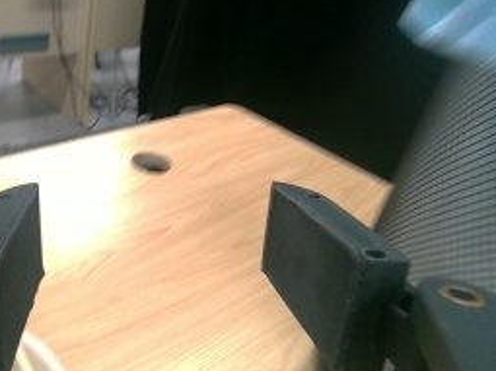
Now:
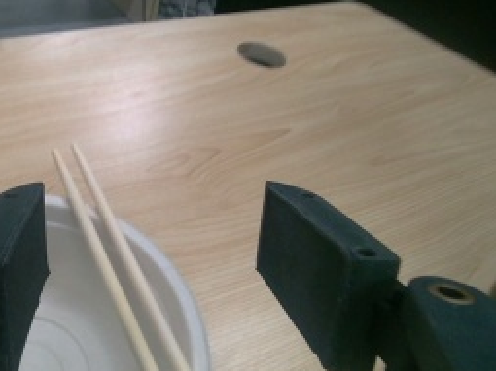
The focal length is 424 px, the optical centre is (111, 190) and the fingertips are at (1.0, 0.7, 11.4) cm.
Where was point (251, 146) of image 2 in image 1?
[139, 245]
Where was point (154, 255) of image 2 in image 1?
[44, 355]
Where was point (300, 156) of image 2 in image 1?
[178, 248]
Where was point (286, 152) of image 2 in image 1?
[167, 246]
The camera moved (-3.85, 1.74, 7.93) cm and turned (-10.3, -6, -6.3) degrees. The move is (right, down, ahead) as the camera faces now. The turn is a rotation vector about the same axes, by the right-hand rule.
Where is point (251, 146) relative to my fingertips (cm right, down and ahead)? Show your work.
Same point in image 1: (139, 245)
Lens distortion: small
With the camera's turn undone = (139, 245) rotated by (10.3, 6, 6.3) degrees = (182, 174)
Parallax in x = 182 - 251 = -69 px
Pixels from centre = 182 - 111 = 71 px
Depth = (focal length * move right - pixels from centre * move ahead) / parallax = (424 * (-3.85) - 71 * 7.93) / (-69) = (-1632.4 - 563.03) / (-69) = -2195.43 / (-69) = 31.8 cm
Right of the camera = (x - centre x) * depth / focal length = (251 - 111) * 31.8 / 424 = 10.5 cm
Down from the camera = (y - centre y) * depth / focal length = (146 - 190) * 31.8 / 424 = -3.3 cm
Offset = (right, down, depth) - fingertips = (10.5, -3.3, 31.8) - (1.0, 0.7, 11.4) = (9.5, -4.0, 20.4) cm
Between the fingers? no
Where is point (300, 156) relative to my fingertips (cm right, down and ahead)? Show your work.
Same point in image 1: (178, 248)
Lens distortion: small
With the camera's turn undone = (178, 248) rotated by (10.3, 6, 6.3) degrees = (221, 181)
Parallax in x = 221 - 300 = -79 px
Pixels from centre = 221 - 111 = 110 px
Depth = (focal length * move right - pixels from centre * move ahead) / parallax = (424 * (-3.85) - 110 * 7.93) / (-79) = (-1632.4 - 872.3) / (-79) = -2504.7 / (-79) = 31.7 cm
Right of the camera = (x - centre x) * depth / focal length = (300 - 111) * 31.7 / 424 = 14.1 cm
Down from the camera = (y - centre y) * depth / focal length = (156 - 190) * 31.7 / 424 = -2.5 cm
Offset = (right, down, depth) - fingertips = (14.1, -2.5, 31.7) - (1.0, 0.7, 11.4) = (13.1, -3.2, 20.3) cm
Between the fingers? no
